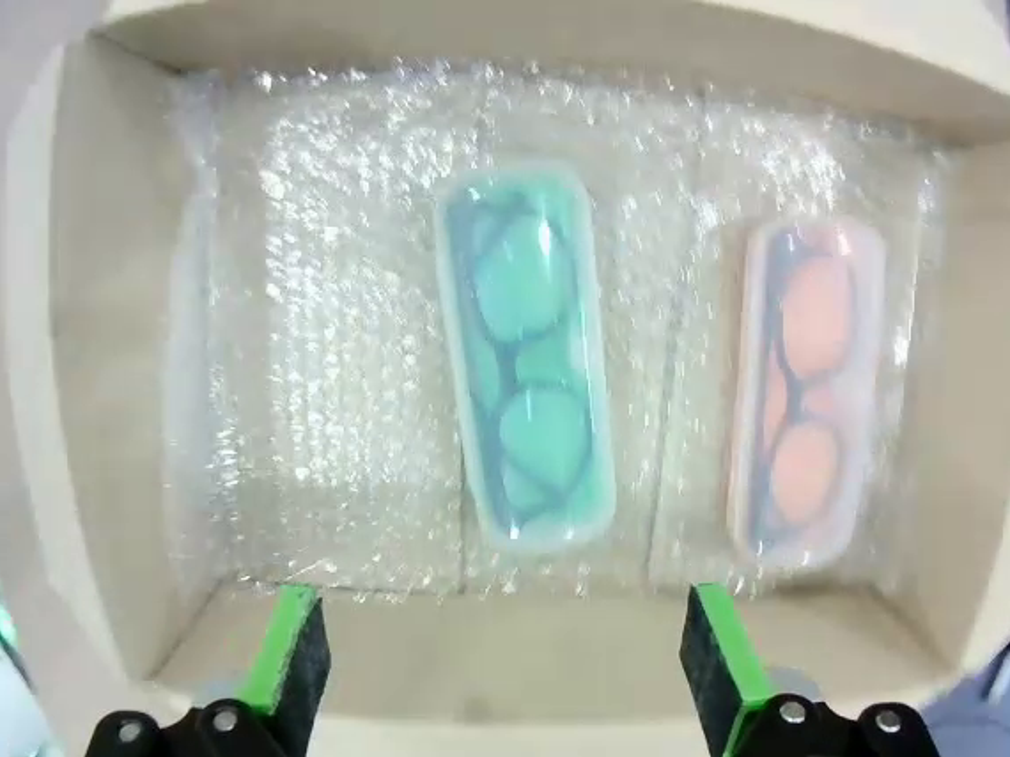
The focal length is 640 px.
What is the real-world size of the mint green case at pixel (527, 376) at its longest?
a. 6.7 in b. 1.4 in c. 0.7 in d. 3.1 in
a
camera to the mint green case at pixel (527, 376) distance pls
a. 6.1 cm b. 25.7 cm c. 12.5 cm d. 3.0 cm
b
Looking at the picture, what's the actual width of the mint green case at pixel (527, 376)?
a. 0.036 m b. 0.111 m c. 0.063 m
c
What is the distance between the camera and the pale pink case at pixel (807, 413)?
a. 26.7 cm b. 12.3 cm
a
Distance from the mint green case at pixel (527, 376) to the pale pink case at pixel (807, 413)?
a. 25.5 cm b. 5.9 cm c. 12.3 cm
c
